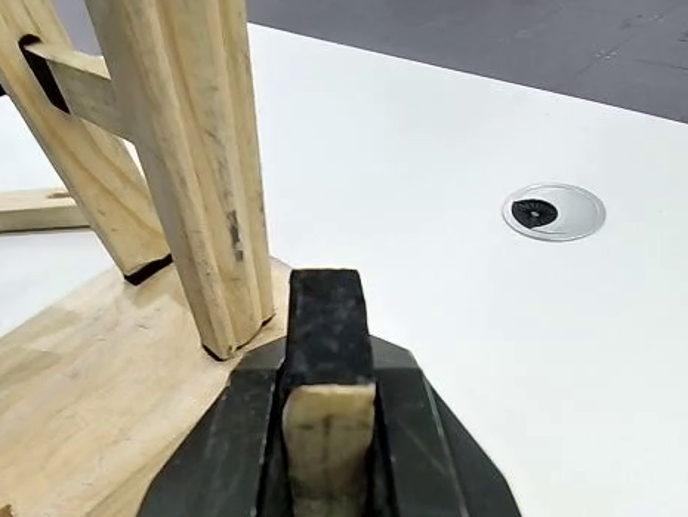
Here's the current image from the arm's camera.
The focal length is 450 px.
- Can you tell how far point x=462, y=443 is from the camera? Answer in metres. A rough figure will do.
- About 0.06 metres from the camera.
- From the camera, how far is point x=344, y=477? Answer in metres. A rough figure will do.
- About 0.07 metres.
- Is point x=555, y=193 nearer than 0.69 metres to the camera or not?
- yes
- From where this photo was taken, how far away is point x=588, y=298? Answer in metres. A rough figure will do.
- 0.24 metres or so.
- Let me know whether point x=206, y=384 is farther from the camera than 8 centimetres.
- yes
